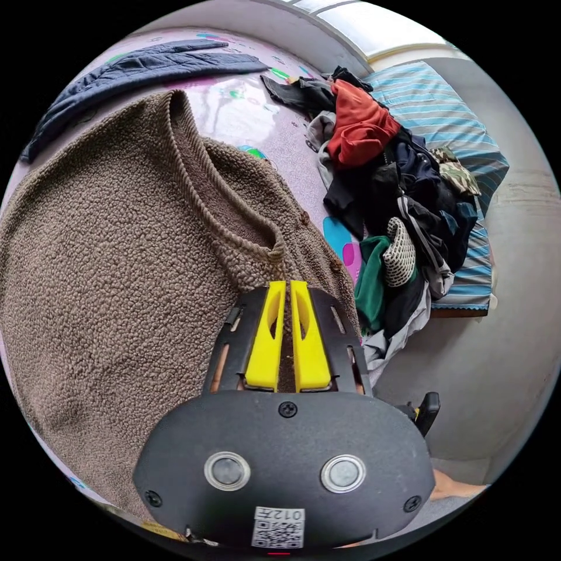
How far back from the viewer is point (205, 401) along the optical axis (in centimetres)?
4.6

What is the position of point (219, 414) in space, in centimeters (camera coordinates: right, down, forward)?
(-2.2, 4.5, 4.3)

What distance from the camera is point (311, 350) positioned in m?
0.074

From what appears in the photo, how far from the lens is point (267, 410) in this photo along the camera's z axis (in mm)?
46

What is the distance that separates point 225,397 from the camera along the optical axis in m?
0.049

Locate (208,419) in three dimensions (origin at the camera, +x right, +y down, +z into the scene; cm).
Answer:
(-2.6, 4.6, 4.1)

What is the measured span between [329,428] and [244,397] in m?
0.031

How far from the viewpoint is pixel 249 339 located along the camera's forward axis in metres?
0.078

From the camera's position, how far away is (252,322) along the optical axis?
0.284 feet

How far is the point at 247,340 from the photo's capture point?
7.7 cm

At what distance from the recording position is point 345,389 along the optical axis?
57 millimetres

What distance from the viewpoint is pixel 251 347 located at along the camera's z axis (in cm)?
7.4

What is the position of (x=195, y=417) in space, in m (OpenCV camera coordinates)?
(-0.031, 0.046, 0.041)
